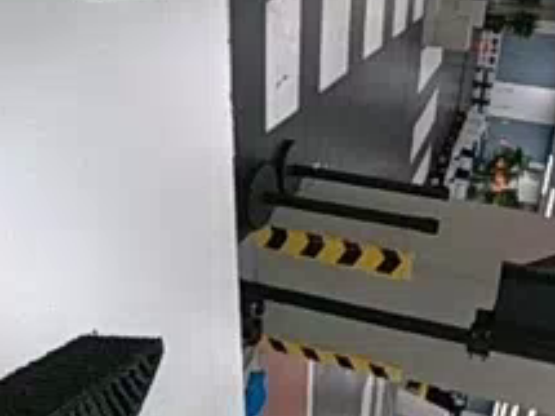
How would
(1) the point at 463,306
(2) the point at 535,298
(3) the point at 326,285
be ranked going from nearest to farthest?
(2) the point at 535,298 → (1) the point at 463,306 → (3) the point at 326,285

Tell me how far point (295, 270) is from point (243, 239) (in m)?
0.327

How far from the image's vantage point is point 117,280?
1.968 ft

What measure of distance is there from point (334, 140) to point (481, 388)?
1.881m

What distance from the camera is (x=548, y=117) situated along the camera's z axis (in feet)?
44.536

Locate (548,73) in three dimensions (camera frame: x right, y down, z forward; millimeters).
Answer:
(6936, -3437, 13255)

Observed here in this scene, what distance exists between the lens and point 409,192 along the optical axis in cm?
285.1

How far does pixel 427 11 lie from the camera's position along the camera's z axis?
6.191m

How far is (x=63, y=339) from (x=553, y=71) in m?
14.994

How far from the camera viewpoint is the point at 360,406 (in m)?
6.694

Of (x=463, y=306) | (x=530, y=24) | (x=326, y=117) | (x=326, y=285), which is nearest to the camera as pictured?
(x=463, y=306)

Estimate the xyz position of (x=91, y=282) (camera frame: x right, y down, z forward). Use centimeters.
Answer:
(-16.8, 6.8, 56.3)

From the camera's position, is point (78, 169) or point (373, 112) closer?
point (78, 169)

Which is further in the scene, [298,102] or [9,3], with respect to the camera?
[298,102]

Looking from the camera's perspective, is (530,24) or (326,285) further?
(530,24)

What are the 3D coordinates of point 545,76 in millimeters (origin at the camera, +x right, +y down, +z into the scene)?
(6889, -3379, 13309)

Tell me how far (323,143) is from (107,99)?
10.386 ft

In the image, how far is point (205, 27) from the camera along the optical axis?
645 mm

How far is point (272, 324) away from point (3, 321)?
103.11 inches

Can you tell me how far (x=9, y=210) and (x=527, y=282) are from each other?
158.8 cm

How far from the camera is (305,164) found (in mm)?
3367

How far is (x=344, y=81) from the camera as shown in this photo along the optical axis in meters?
3.779

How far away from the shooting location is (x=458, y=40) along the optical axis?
6.272 metres
